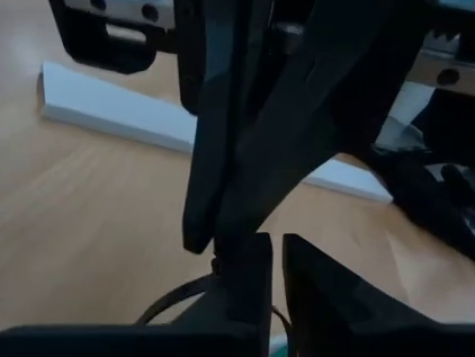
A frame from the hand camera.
Q1. How far must the jaws travel forward to reach the level of the ziptie at <178, 300> (m)?
A1. 0.027 meters

Q2. For a straight-on approach to the ziptie at <178, 300>, what lateral and vertical repositioning does the gripper need first (m)?
A2. 0.038 meters to the left; 0.039 meters down

